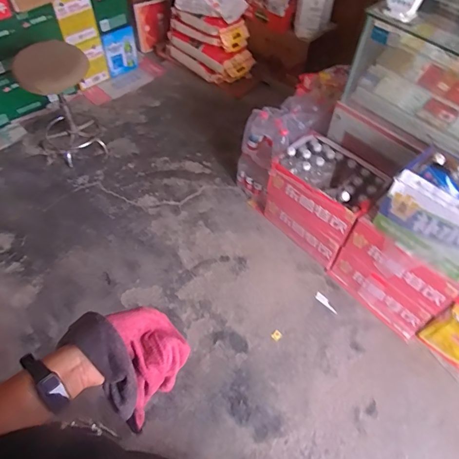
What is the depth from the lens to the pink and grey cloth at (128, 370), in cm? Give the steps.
Opposite edges: (63, 335), (143, 425)
Real size across the view ~ 17.2 cm
Size in pixels = sqrt((143 - 63)**2 + (425 - 335)**2) = 120 px
Focal length ~ 380 px
Depth = focal length * real size / size in pixels = 380 * 17.2 / 120 = 54.5 cm
